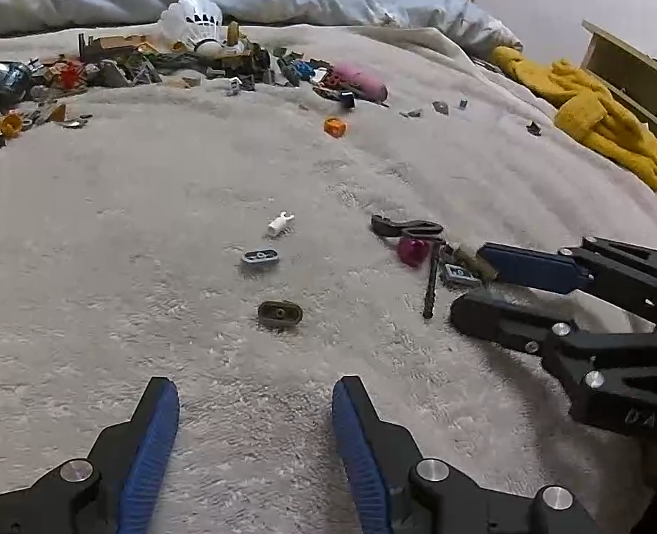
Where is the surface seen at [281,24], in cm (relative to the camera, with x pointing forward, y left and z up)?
(57.1, 5.7, 36.0)

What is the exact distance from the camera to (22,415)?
0.311 ft

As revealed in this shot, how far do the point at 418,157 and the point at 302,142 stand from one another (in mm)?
86

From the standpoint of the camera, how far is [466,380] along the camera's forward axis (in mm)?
159

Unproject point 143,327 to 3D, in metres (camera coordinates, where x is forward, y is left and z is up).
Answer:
(0.132, 0.060, -0.020)

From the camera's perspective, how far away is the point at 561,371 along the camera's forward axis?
139 mm

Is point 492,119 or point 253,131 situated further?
point 492,119

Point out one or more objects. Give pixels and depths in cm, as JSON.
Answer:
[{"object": "white fleece blanket", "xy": [44, 310], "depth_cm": 12.2}, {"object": "pink cylinder", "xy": [362, 80], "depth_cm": 39.3}, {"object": "shuttlecock", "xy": [194, 20], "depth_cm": 35.5}]

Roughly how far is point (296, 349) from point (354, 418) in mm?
47

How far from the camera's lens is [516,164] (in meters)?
0.36

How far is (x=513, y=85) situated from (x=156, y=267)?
2.263ft

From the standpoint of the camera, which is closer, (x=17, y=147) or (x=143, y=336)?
(x=143, y=336)

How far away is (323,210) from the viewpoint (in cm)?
21.3

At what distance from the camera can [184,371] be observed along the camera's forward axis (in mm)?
126

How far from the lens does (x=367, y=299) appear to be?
175 millimetres

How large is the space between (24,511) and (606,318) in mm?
276

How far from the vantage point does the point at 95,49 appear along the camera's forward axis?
285 mm

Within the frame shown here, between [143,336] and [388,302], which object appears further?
[388,302]
